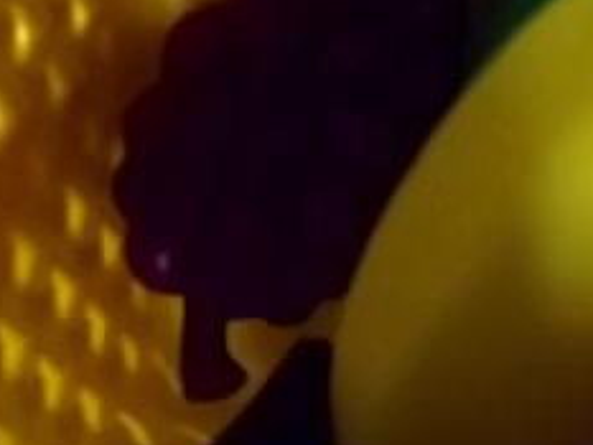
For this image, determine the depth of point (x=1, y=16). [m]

0.174

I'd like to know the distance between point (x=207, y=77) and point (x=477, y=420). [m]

0.115

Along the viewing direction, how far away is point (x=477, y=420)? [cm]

9.2

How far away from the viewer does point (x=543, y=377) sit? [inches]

3.5

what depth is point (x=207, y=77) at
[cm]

19.1

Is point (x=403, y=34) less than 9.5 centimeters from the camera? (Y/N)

N

